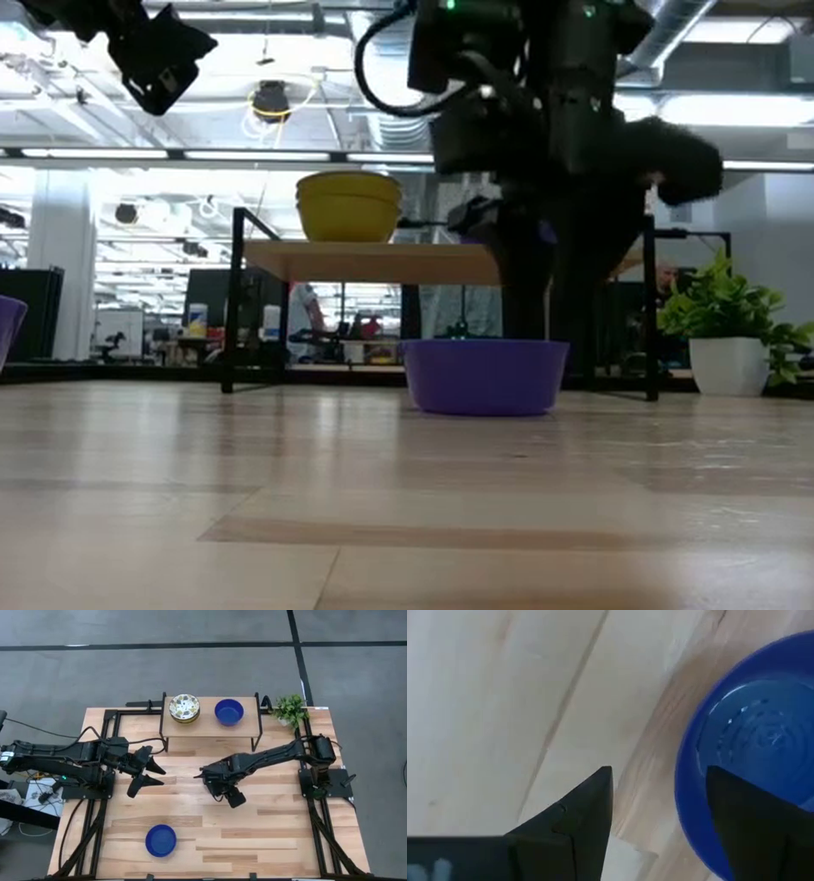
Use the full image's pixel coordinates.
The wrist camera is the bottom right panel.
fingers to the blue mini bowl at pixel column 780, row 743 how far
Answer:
Looks like 8cm.
